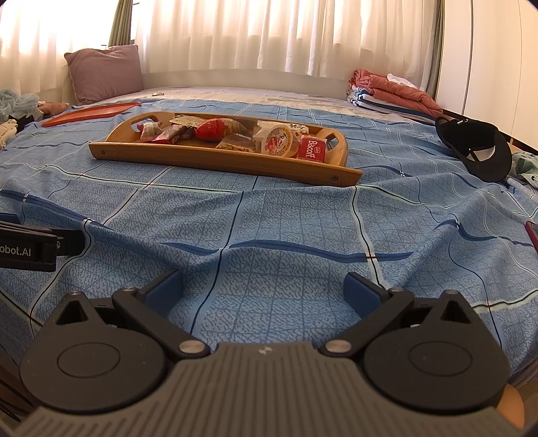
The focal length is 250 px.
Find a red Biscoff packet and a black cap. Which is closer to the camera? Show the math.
Red Biscoff packet: pixel (312, 148), depth: about 32.2 cm
Black cap: pixel (477, 151), depth: about 55.9 cm
Depths: 32.2 < 55.9
Closer: red Biscoff packet
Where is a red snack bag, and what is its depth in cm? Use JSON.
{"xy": [212, 129], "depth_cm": 34.6}
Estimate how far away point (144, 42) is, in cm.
141.0
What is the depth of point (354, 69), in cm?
147.8
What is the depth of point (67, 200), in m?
0.203
